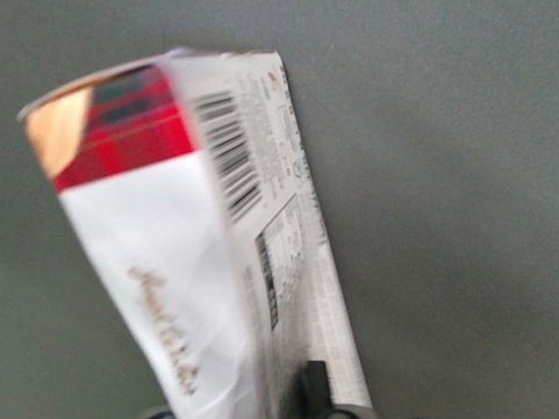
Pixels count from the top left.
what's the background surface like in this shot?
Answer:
it's a plain, dark grey surface.
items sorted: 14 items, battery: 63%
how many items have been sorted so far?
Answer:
14 items have been sorted so far.
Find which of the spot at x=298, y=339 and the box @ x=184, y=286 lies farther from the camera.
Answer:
spot at x=298, y=339
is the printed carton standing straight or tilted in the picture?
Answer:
tilted
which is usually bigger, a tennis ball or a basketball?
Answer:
a basketball
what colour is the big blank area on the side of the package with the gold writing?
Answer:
it's white.
